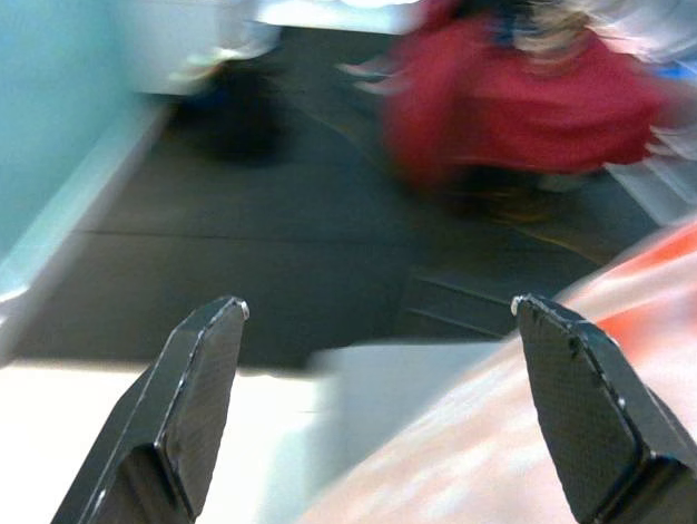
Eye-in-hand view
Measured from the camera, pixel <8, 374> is 96.6 cm away.
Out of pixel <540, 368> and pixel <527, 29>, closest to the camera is pixel <540, 368>.
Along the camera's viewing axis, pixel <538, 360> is 10.1 cm out.
